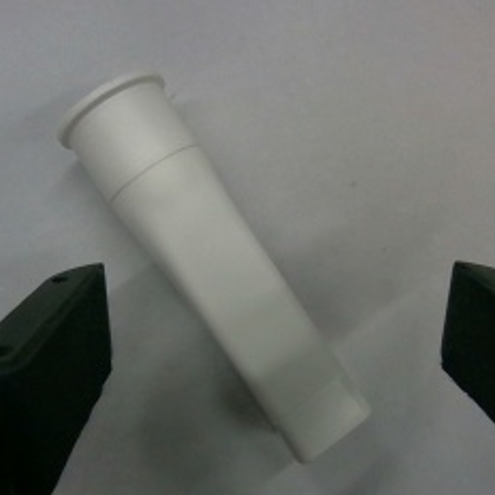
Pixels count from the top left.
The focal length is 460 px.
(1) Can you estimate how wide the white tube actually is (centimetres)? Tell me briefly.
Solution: Close to 2.0 centimeters.
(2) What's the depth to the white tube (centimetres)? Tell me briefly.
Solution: Maybe 9.5 centimeters.
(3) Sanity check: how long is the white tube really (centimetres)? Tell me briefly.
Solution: My estimate is 8.7 centimeters.
